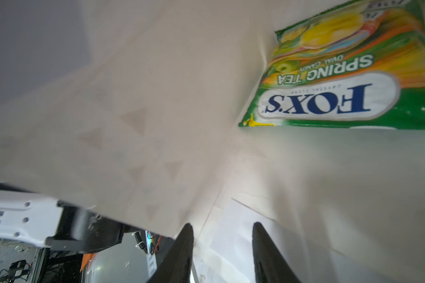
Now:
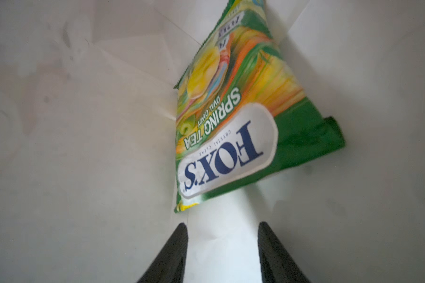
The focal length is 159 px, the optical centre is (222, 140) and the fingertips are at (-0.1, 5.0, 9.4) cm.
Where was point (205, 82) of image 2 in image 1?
[329, 39]
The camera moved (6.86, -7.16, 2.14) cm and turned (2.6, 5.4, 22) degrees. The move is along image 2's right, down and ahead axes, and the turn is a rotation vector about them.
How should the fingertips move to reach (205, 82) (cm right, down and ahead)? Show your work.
Match in image 1: (329, 39)
Lens distortion: small
Without the rotation = (329, 39) rotated by (-2.6, -5.4, -22) degrees = (266, 26)
Disparity in x = 266 - 205 = 61 px
Pixels from centre = 266 - 222 = 44 px
Depth = (focal length * move right - pixels from centre * move ahead) / disparity = (159 * 6.86 - 44 * 2.14) / 61 = (1090.74 - 94.16) / 61 = 996.58 / 61 = 16.3 cm
Right of the camera ≈ -1.8 cm
Down from the camera ≈ -5.6 cm
From the fingertips = (right, down, depth) - fingertips = (-1.8, -5.6, 16.3) - (-0.1, 5.0, 9.4) = (-1.7, -10.6, 6.9) cm
Would closing now pinch that exact spot? no
